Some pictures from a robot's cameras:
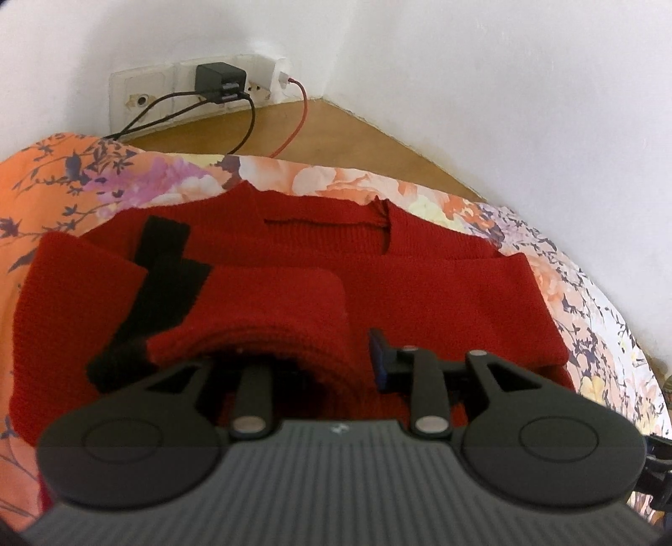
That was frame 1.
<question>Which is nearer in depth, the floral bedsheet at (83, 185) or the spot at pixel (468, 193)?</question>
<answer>The floral bedsheet at (83, 185)</answer>
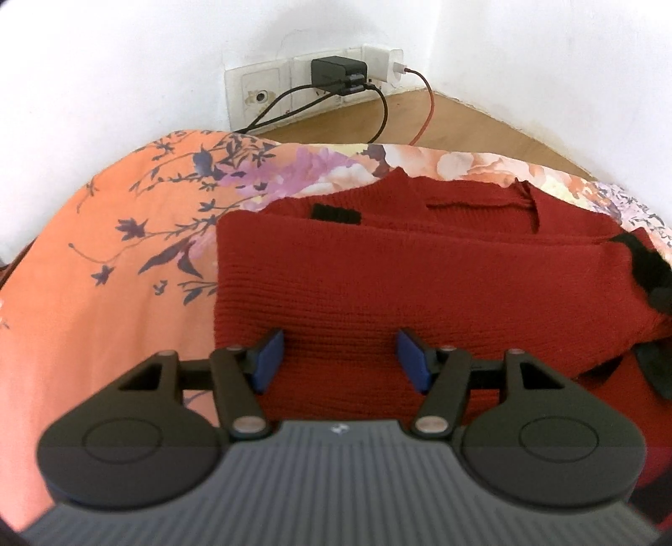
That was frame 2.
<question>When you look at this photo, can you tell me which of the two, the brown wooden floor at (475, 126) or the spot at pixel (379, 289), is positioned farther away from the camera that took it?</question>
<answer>The brown wooden floor at (475, 126)</answer>
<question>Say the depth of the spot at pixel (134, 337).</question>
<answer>17.1 centimeters</answer>
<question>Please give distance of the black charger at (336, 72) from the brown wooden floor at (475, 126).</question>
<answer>25.1 centimeters</answer>
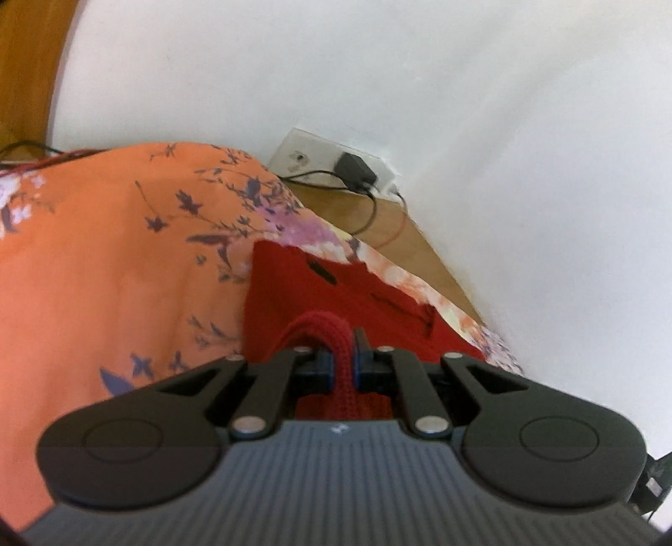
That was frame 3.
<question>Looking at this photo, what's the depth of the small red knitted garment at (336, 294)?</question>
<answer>34.2 centimeters</answer>
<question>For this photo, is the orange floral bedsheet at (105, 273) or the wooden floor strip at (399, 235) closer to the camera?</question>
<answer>The orange floral bedsheet</answer>
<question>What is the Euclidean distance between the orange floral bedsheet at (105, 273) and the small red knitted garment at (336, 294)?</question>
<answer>23.7 centimeters</answer>
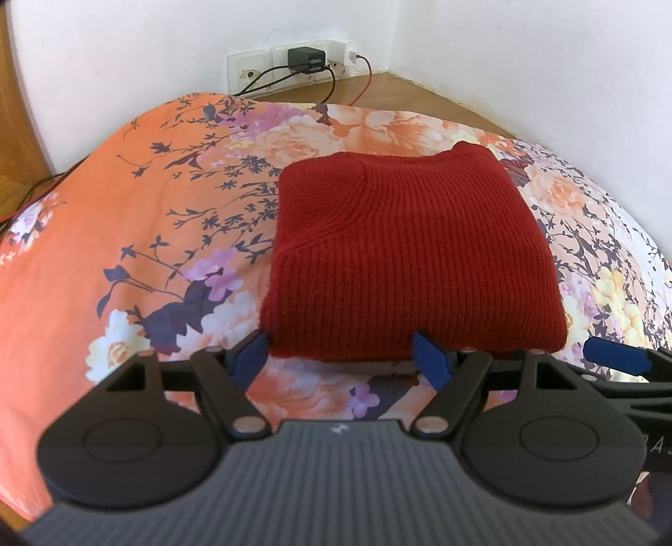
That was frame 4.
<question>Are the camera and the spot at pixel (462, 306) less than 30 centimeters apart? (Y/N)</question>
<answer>Y</answer>
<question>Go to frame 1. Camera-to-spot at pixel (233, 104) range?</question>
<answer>41.3 centimeters</answer>
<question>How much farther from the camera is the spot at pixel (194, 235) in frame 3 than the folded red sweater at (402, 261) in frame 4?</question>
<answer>13.8 centimeters</answer>
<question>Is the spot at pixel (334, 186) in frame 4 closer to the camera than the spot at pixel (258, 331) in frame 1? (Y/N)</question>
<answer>N</answer>
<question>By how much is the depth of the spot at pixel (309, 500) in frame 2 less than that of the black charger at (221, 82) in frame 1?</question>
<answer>26.2 centimeters</answer>
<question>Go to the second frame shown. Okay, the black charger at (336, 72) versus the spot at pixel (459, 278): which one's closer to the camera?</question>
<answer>The spot at pixel (459, 278)</answer>
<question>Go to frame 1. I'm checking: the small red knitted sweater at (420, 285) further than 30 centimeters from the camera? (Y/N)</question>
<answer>N</answer>
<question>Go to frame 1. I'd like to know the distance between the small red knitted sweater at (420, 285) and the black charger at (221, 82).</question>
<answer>31.1 centimeters</answer>
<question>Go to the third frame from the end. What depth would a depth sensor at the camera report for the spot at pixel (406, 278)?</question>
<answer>17.2 centimeters</answer>
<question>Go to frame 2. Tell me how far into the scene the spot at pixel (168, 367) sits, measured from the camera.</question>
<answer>8.0 centimeters</answer>
